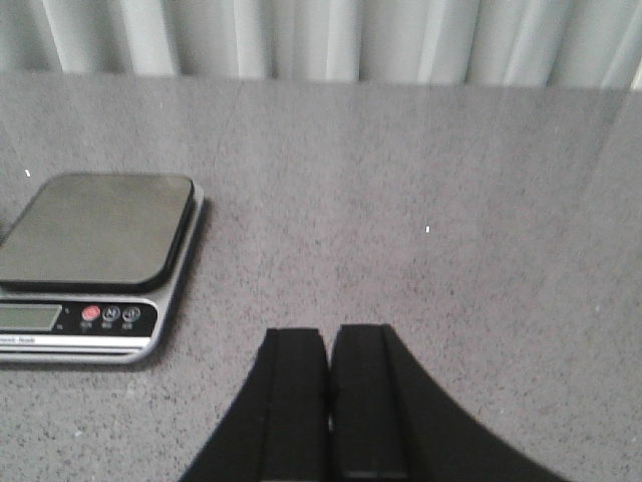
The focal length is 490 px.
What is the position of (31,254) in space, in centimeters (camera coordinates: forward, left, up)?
(38.7, 22.2, -2.0)

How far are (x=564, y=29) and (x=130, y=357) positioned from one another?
0.69 m

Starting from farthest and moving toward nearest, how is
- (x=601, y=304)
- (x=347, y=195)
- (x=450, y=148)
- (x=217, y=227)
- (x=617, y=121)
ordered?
(x=617, y=121) → (x=450, y=148) → (x=347, y=195) → (x=217, y=227) → (x=601, y=304)

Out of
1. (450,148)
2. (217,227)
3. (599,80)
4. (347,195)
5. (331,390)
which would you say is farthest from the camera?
(599,80)

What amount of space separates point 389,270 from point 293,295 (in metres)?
0.09

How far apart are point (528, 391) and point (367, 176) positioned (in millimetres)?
275

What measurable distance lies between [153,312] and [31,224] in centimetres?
14.4

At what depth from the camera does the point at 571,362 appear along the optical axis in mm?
364

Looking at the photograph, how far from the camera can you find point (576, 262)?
0.44m

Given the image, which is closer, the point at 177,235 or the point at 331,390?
the point at 331,390

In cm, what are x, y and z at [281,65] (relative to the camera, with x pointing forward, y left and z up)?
(73.7, 5.4, 24.3)

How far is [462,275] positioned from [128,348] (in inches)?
10.74

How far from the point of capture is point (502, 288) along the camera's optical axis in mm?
418

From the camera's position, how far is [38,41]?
0.75 meters

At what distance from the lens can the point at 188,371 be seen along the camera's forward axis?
0.35 metres

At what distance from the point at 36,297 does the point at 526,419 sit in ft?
1.17

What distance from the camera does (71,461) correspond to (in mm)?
303

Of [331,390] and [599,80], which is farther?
[599,80]

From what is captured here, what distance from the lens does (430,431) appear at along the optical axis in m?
0.07

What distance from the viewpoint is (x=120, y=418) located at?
1.063 ft

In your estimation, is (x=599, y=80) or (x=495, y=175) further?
(x=599, y=80)

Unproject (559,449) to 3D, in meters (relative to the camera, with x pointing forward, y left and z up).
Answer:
(0.314, -0.152, -0.138)

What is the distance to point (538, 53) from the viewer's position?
70.5cm
